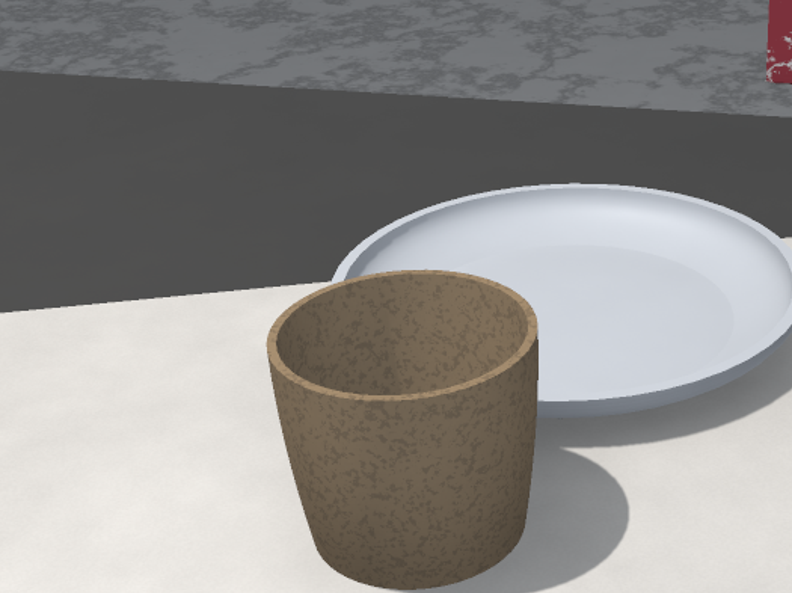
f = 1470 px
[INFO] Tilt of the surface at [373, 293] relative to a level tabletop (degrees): 89 degrees
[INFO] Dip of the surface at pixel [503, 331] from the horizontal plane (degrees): 88 degrees
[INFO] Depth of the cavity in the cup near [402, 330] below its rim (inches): 1.9 inches
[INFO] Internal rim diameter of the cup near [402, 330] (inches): 2.3 inches
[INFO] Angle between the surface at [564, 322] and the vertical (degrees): 90 degrees
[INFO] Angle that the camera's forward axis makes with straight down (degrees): 63 degrees
